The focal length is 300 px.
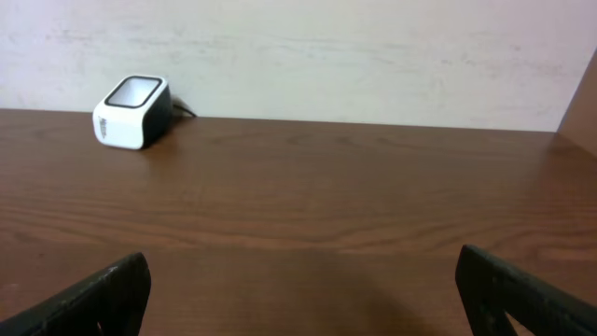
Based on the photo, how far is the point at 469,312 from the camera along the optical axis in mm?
89

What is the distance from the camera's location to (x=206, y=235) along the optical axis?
335 mm

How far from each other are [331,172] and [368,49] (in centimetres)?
25.2

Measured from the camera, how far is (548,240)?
1.155 ft

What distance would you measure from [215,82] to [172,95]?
3.68 inches

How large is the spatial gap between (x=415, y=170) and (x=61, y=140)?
58.6 cm

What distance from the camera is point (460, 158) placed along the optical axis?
0.513 metres

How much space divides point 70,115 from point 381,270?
2.092ft

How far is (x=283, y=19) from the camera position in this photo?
1.720ft

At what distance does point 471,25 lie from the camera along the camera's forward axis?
52.9 cm

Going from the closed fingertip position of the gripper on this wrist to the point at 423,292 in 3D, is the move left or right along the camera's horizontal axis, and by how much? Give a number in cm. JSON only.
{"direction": "right", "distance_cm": 12.1}

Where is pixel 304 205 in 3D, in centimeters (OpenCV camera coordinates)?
(1.1, 5.0, 38.8)

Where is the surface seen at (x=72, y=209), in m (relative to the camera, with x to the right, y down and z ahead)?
(-0.269, 0.051, 0.361)

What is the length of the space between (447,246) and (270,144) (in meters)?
0.313

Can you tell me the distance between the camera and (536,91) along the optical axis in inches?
23.13

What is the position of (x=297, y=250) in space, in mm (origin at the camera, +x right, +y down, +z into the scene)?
(1, 89, 322)

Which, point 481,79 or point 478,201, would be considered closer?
point 478,201

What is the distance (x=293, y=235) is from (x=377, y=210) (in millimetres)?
117

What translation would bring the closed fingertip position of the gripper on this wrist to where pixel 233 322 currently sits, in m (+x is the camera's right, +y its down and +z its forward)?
(-0.052, 0.095, 0.156)

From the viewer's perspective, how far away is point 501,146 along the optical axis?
0.564 meters

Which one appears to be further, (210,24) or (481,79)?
(481,79)

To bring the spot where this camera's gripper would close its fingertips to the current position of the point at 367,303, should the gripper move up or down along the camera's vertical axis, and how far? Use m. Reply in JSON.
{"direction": "down", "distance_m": 0.089}

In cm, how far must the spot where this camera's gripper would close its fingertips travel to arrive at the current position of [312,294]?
20.1

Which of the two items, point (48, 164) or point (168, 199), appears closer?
point (168, 199)

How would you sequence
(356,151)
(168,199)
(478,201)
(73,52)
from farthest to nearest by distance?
(73,52)
(356,151)
(478,201)
(168,199)

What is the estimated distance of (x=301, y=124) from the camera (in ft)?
1.976

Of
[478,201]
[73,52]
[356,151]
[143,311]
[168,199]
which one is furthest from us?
[73,52]
